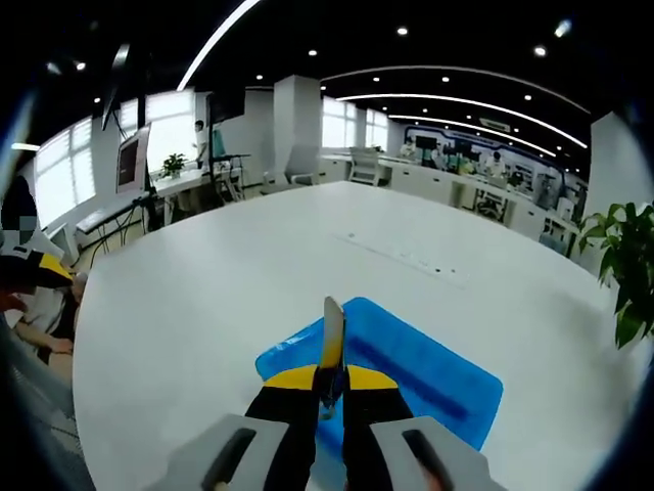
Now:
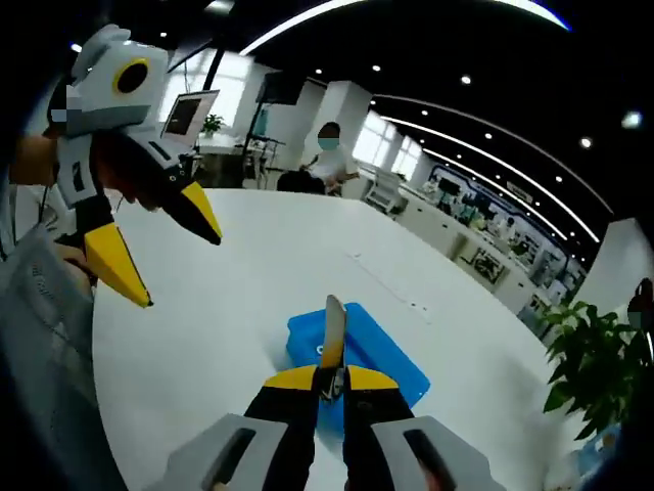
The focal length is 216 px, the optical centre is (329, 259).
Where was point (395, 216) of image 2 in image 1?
[384, 187]
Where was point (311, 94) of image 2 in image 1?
[257, 101]
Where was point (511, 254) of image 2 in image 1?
[508, 187]
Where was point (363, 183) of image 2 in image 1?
[342, 167]
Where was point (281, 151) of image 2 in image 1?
[251, 165]
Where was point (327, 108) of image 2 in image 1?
[281, 109]
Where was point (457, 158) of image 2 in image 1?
[423, 112]
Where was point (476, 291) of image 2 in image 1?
[497, 232]
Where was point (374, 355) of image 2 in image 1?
[410, 363]
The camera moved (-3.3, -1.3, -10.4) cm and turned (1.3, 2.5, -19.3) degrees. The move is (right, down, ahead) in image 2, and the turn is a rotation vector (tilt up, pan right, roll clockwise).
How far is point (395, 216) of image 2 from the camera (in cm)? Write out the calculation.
Same point in image 1: (384, 187)
Lens distortion: small
With the camera's turn undone = (384, 187) rotated by (-1.3, -2.5, 19.3) degrees = (393, 213)
Shift in y = 213 − 216 = -3 px, too small to triangulate
Depth ≈ 276.8 cm
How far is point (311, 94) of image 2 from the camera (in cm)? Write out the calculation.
Same point in image 1: (257, 101)
Lens distortion: too large to triangulate
Depth ≈ 344.1 cm
